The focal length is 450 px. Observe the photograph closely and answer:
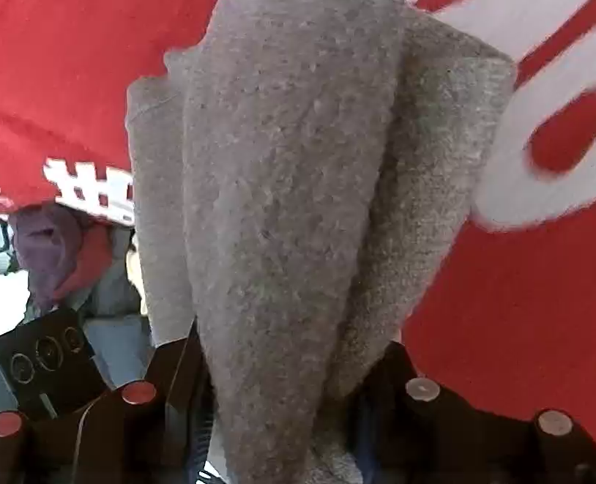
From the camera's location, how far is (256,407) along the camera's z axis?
0.093 meters

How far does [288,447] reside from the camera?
9.7 centimetres

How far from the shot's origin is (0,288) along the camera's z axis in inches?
114.64

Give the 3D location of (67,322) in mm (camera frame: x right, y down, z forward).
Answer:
(-152, 57, 270)

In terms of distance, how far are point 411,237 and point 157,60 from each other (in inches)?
12.34

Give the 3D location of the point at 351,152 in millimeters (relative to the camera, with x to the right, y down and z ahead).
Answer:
(10, -16, 82)

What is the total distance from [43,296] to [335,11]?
3.946 feet

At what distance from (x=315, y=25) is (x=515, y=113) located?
12.7 cm

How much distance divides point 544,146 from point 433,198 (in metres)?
0.099

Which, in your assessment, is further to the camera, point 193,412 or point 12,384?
point 12,384

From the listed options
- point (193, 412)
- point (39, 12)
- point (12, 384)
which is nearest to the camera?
point (193, 412)

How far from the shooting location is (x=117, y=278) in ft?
3.492

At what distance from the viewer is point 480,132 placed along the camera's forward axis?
0.090 metres

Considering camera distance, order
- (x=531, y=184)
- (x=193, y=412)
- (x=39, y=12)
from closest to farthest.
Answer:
(x=193, y=412) → (x=531, y=184) → (x=39, y=12)

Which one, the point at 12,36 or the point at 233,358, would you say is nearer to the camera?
the point at 233,358

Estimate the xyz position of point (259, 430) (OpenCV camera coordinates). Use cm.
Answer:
(-0.8, 4.2, 9.4)

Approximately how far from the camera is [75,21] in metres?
0.273

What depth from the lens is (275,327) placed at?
89 mm

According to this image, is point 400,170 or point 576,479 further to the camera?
point 400,170

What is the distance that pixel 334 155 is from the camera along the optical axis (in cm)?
8.2

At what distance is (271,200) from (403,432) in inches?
2.13

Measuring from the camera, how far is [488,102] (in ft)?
0.289
